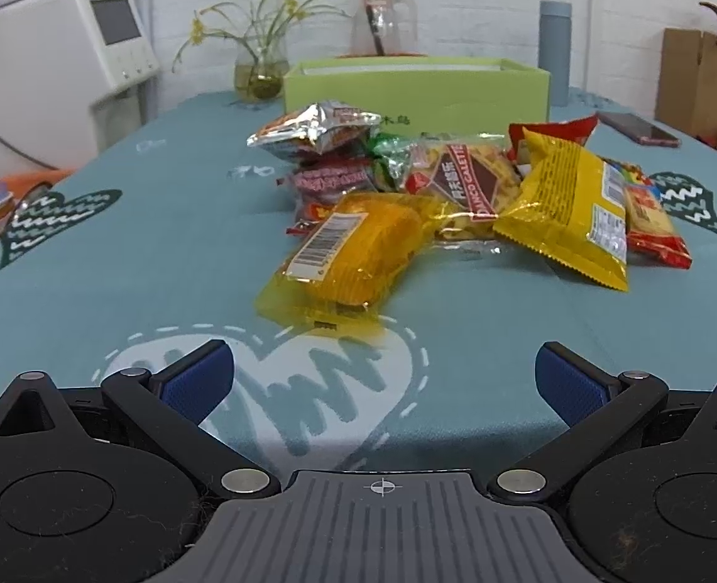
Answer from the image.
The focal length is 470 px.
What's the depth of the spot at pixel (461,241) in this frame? About 11.9 inches.
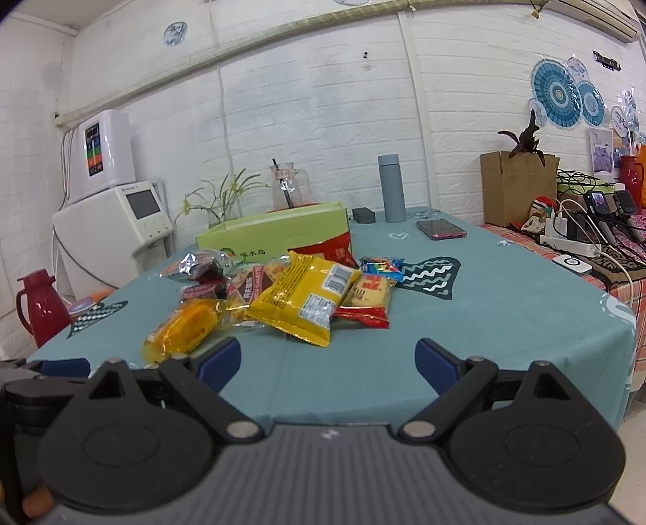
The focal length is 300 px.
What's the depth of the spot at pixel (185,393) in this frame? About 2.5 inches.
